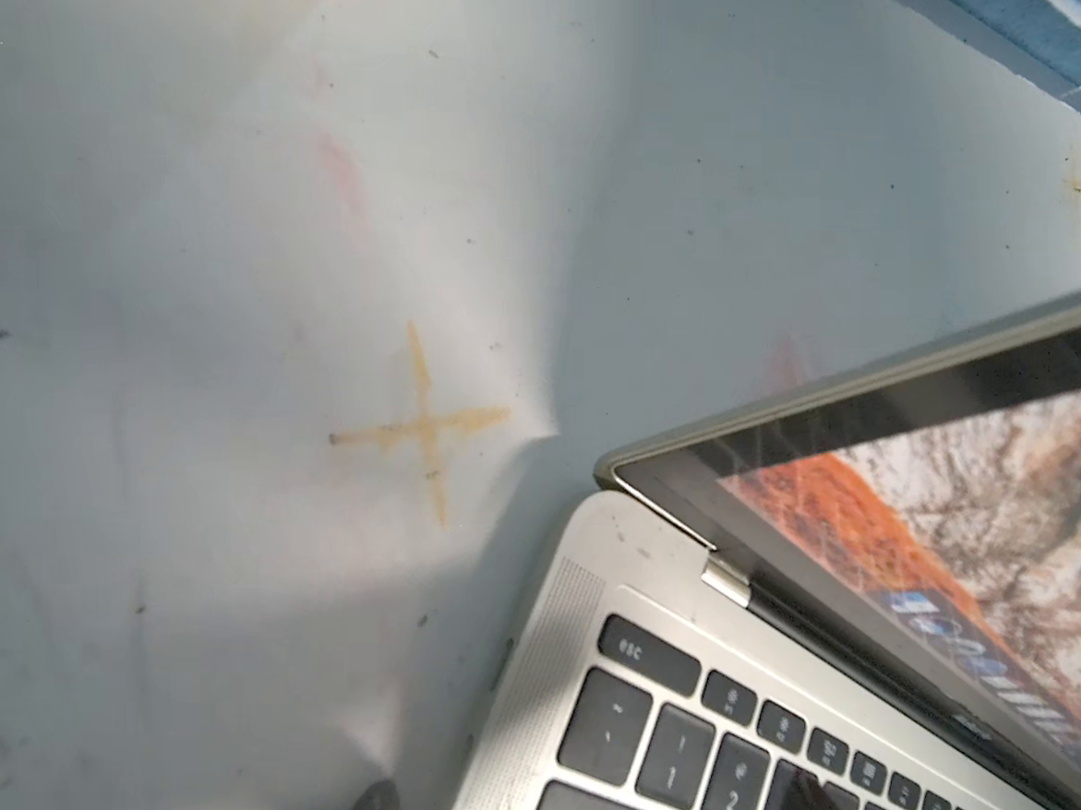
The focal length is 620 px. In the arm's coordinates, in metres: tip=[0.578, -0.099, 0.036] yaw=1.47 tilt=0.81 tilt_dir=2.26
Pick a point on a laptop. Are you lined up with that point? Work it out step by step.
Laptop: at (1078, 581)
Spot straight below the gripper: (546, 758)
Gap right in the picture ≈ 0.065 m
Gap up in the picture ≈ 0.029 m
Picture right, in the arm's axes = (cos(yaw), sin(yaw)) = (cos(1.47), sin(1.47)) = (0.101, 0.995)
Picture up, in the arm's axes = (-sin(yaw), cos(yaw)) = (-0.995, 0.101)
Move = gap right · picture right + gap up · picture up = 0.065 · (0.101, 0.995) + 0.029 · (-0.995, 0.101) = (-0.022, 0.068) m
Target = tip + move = (0.578, -0.099) + (-0.022, 0.068) = (0.556, -0.031) m
Length of the move = √((-0.022)² + 0.068²) = 0.071 m
Lined up (within 0.02 m)? 0.071 ≥ 0.02, so no
